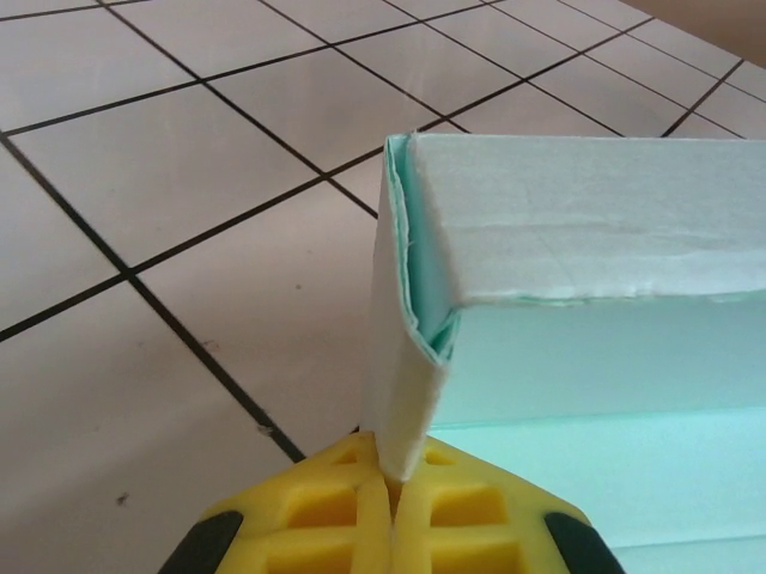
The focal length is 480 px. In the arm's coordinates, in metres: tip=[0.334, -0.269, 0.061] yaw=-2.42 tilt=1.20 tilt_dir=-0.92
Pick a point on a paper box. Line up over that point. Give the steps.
Paper box: pixel (413, 359)
Where the gripper would land: (387, 461)
Gap right in the picture ≈ -0.005 m (measured in the arm's xy plane; from this camera angle, the point appears right of the landing spot)
Gap up in the picture ≈ -0.005 m (measured in the arm's xy plane; from this camera angle, the point appears above the landing spot)
Picture right, in the arm's axes = (cos(yaw), sin(yaw)) = (cos(-2.42), sin(-2.42)) = (-0.751, -0.661)
Picture up, in the arm's axes = (-sin(yaw), cos(yaw)) = (0.661, -0.751)
Move = gap right · picture right + gap up · picture up = -0.005 · (-0.751, -0.661) + (-0.005) · (0.661, -0.751) = (0.000, 0.007) m
Goal = tip + move = (0.334, -0.269) + (0.000, 0.007) = (0.334, -0.262) m
Distance to move = √(0.000² + 0.007²) = 0.007 m
Lined up already (within 0.02 m)? 0.007 < 0.02, so yes
